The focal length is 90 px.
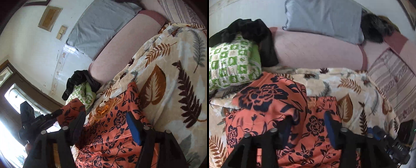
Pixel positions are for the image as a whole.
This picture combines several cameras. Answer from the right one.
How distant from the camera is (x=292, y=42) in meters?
0.455

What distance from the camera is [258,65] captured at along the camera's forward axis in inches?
14.30

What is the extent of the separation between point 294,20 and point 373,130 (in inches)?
24.61

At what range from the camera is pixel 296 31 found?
0.499m

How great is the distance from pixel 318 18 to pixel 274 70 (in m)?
0.431

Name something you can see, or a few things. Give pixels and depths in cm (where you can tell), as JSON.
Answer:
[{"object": "black garment", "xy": [249, 31], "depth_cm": 32.9}, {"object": "grey pillow", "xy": [323, 14], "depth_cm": 45.8}, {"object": "pink bolster", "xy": [317, 50], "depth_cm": 50.0}, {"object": "leaf-patterned blanket", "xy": [349, 83], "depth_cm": 53.6}, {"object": "green-and-white pillow", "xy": [226, 68]}]

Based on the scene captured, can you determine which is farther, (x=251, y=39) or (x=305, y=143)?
(x=251, y=39)

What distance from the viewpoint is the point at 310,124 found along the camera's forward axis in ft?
0.978

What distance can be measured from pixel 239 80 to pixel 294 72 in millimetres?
291

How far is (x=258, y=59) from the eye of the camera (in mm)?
386

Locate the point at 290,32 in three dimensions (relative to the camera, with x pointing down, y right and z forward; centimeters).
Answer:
(-32.8, -13.4, 48.7)

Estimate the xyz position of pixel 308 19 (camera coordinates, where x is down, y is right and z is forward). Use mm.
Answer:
(-409, -21, 460)

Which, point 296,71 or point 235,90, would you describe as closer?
point 235,90

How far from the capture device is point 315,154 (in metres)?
0.225

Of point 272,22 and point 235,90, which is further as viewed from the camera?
point 272,22

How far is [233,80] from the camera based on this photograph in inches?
11.08

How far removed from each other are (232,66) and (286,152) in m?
0.392

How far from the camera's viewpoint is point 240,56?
11.16 inches
